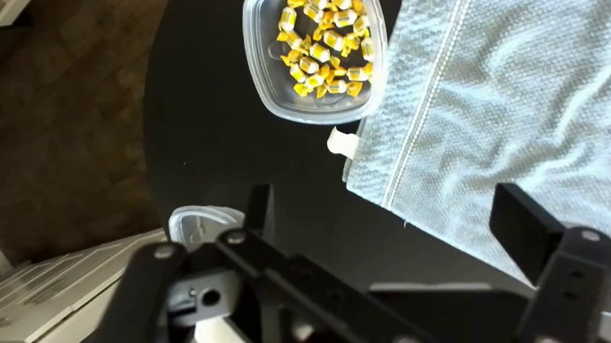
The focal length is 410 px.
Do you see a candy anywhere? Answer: yes
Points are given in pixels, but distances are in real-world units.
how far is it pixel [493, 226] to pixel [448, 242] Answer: 40.4 centimetres
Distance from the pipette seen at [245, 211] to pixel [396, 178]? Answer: not in the image
